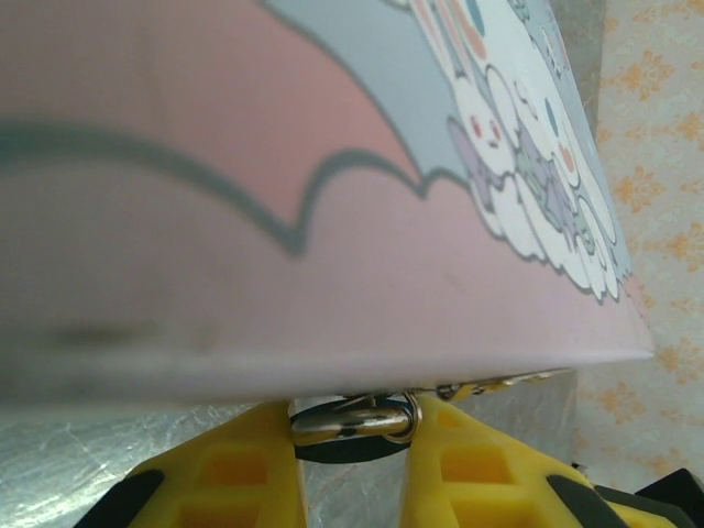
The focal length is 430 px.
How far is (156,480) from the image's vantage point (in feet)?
0.203

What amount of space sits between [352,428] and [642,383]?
629 mm

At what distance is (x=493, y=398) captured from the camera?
0.329 meters

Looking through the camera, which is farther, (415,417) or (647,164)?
(647,164)

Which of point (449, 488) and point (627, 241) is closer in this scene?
point (449, 488)

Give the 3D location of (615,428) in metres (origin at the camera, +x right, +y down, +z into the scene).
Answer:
(0.363, 0.221, 0.578)

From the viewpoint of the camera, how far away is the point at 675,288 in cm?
52.9

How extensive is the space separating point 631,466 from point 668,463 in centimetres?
4.2

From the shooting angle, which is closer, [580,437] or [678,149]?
[678,149]

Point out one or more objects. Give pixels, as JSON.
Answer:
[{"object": "tin lid", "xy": [331, 220]}]

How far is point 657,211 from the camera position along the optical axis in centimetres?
53.7

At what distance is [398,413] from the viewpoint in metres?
0.076

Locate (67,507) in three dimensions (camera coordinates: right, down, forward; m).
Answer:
(-0.075, 0.065, 0.115)

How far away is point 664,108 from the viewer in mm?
526

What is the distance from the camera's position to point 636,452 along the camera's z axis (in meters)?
0.564

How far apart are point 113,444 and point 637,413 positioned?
0.642 metres

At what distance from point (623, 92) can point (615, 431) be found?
1.470ft

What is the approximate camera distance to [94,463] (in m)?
0.119
